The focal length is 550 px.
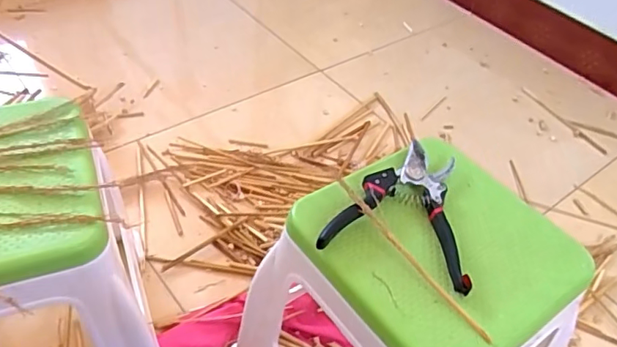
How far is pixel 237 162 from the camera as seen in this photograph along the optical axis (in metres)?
1.052

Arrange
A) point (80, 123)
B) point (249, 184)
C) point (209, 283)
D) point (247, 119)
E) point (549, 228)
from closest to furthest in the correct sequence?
point (549, 228)
point (80, 123)
point (209, 283)
point (249, 184)
point (247, 119)

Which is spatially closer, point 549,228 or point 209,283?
point 549,228

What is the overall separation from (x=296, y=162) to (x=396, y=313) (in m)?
0.610

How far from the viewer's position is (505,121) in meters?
1.232

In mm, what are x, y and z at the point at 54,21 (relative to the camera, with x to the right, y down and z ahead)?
(-654, -392, 1410)

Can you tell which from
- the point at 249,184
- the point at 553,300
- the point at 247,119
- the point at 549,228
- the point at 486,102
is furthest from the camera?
the point at 486,102

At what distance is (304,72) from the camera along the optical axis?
1.332 meters

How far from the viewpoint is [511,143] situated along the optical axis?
1.186 meters

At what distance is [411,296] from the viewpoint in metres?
0.495

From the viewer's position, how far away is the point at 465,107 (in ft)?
4.105

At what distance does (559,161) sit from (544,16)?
0.489m

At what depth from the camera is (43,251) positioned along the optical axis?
0.496m

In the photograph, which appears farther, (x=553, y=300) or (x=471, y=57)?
(x=471, y=57)

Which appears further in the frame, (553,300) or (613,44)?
(613,44)

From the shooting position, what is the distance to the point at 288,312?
2.637 feet

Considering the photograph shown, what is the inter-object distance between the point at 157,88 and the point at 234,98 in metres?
0.171

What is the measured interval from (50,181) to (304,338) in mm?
428

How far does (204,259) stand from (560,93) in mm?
950

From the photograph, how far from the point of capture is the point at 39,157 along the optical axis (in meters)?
0.574

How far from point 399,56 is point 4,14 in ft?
3.243

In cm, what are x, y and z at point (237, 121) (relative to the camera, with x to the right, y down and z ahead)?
(-15.0, -10.8, 114.5)

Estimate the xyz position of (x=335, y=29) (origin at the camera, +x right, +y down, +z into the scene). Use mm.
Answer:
(74, -385, 1464)
